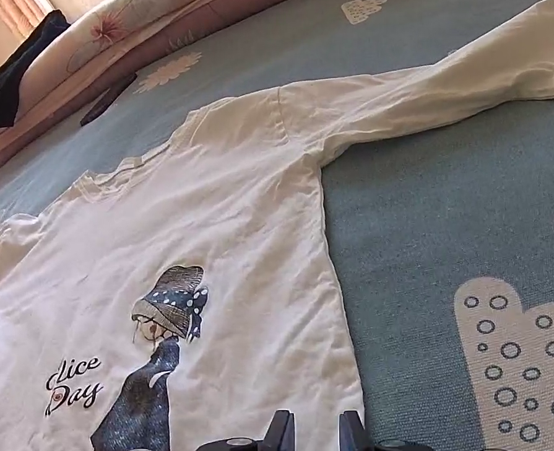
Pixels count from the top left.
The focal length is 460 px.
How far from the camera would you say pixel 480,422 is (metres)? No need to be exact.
~0.17m
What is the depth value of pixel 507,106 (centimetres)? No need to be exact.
~31cm
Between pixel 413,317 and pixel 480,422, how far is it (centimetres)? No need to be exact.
~7cm
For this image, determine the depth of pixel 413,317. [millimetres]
~223mm
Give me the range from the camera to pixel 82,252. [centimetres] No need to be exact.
~46cm
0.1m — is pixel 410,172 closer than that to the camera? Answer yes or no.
no
